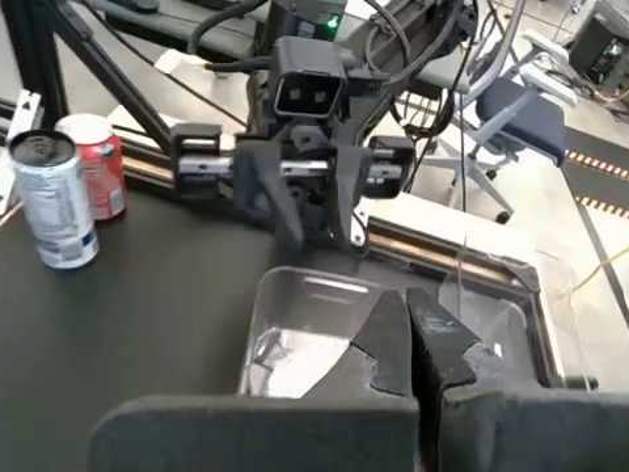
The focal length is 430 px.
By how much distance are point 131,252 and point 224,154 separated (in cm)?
29.6

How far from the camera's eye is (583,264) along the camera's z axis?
2113 mm

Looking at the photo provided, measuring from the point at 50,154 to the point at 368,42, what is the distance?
0.323 meters

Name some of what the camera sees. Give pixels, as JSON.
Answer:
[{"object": "empty-looking clear bin", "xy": [323, 308]}]

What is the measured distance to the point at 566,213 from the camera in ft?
7.881

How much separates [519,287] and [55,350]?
620 millimetres

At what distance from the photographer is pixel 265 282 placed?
17.32 inches

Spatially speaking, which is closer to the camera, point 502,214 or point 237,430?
point 237,430

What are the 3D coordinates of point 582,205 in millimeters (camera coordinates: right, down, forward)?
(1681, -194, 2505)

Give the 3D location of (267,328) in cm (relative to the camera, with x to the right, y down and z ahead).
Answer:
(-5.4, 11.0, 51.4)

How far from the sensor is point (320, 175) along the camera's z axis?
0.337m

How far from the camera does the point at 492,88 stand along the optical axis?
6.070 feet

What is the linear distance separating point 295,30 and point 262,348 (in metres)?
0.336

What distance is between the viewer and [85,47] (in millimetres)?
497

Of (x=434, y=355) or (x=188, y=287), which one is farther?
(x=188, y=287)

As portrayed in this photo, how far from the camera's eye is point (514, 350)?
1.893 feet

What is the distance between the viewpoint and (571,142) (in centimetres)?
308.2

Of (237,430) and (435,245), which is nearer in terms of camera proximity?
(237,430)
